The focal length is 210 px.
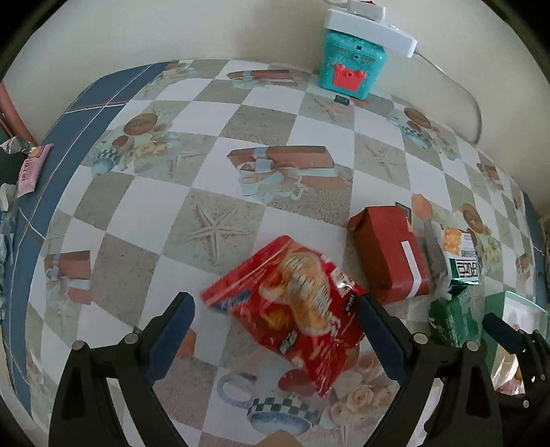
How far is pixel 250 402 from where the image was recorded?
0.112 meters

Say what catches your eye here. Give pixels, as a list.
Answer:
- red snack bag (296,313)
- pink wrapper (31,170)

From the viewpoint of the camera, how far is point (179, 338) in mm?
86

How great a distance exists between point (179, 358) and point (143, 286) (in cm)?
6.0

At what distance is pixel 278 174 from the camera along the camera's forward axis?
17.5cm

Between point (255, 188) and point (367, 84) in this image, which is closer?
point (255, 188)

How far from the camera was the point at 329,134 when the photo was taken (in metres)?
0.199

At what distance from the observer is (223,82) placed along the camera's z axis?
0.231 m

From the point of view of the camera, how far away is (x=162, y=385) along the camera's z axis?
0.109m

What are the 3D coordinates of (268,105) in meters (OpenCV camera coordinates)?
(-0.006, -0.151, 0.211)

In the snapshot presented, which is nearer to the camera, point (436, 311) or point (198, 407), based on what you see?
point (198, 407)

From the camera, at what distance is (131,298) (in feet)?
0.427

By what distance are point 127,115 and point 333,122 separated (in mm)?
274

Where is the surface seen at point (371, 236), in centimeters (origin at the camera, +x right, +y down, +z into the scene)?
(6.7, 0.0, 13.4)

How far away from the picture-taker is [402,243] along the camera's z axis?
13.1 centimetres

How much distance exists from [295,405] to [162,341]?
10.6cm

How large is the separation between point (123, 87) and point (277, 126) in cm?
32.3

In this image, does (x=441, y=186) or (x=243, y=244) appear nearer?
(x=243, y=244)
